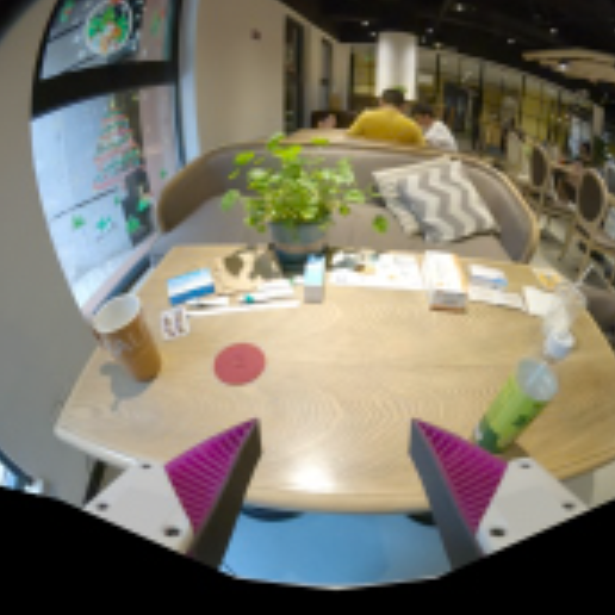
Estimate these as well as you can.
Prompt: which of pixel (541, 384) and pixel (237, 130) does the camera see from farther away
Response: Pixel (237, 130)

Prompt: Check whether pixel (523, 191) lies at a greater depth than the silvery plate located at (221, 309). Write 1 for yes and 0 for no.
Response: Silvery plate not found

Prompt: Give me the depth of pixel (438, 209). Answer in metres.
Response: 1.29 m

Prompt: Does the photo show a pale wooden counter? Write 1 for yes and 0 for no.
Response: 1

